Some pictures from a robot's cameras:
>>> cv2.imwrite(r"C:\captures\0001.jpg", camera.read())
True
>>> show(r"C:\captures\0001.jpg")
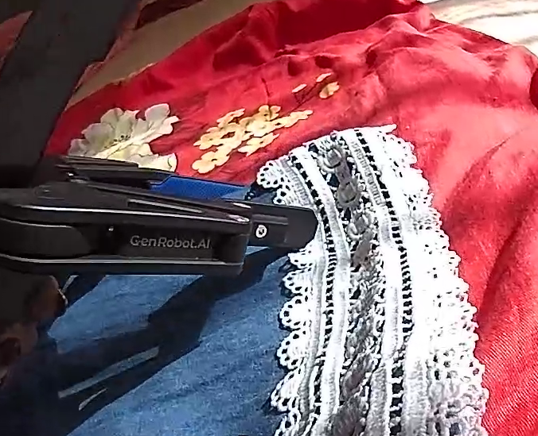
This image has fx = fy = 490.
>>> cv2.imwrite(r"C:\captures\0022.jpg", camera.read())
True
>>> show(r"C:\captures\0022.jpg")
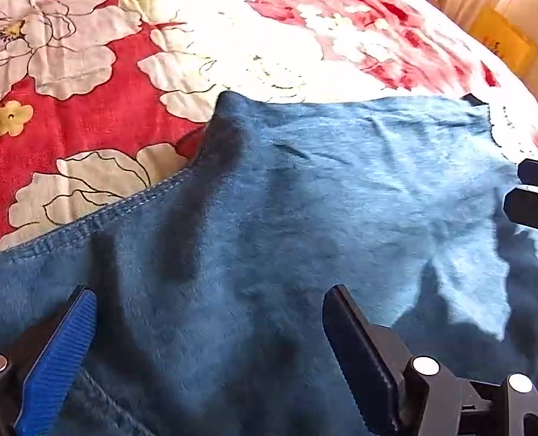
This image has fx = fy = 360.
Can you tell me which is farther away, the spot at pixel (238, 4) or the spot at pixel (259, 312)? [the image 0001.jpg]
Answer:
the spot at pixel (238, 4)
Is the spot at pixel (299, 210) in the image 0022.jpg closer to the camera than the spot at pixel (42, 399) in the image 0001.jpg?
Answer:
yes
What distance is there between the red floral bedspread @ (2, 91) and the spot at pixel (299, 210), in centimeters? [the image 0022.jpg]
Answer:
18 cm
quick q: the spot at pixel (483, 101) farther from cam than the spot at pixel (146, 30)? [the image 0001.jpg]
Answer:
no
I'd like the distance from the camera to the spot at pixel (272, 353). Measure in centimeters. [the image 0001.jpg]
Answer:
17 cm
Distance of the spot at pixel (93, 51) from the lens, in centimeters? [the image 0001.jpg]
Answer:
14 cm
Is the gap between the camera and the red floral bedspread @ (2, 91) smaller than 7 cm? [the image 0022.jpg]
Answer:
no
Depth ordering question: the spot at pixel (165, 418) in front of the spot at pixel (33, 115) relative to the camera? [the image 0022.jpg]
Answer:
yes
